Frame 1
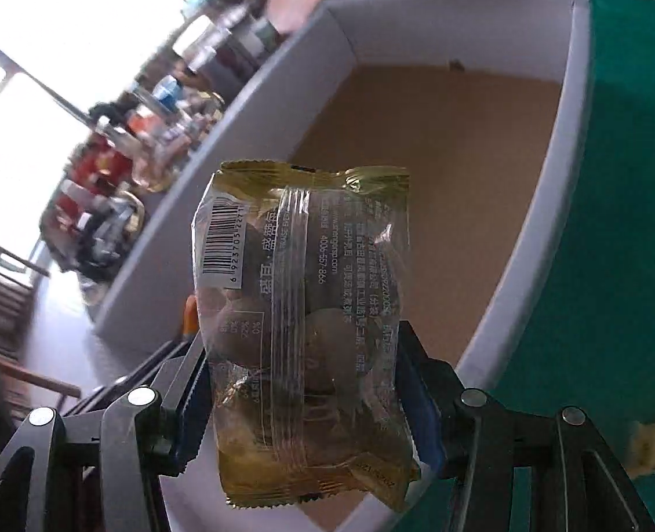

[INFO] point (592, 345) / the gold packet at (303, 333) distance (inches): 8.5
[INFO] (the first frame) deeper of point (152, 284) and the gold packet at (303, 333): point (152, 284)
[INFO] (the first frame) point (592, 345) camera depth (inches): 7.4
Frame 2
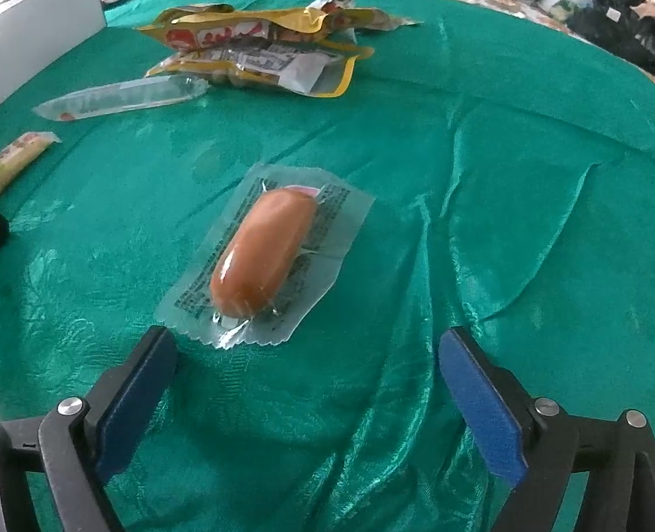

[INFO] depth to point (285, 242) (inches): 4.9
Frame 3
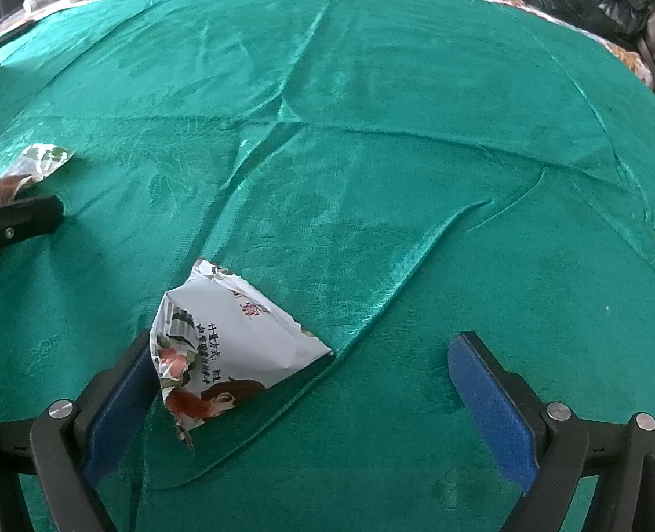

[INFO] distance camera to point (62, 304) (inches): 4.9
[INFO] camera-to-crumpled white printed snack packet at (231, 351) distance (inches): 4.1
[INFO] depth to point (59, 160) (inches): 6.4
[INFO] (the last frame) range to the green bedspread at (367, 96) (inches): 8.1
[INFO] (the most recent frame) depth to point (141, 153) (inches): 6.8
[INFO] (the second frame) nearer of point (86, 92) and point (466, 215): point (466, 215)
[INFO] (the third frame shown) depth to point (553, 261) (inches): 5.8
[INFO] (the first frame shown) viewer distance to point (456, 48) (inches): 12.0
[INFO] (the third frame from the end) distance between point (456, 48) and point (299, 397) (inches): 14.4
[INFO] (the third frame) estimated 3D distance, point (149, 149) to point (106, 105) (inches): 3.2
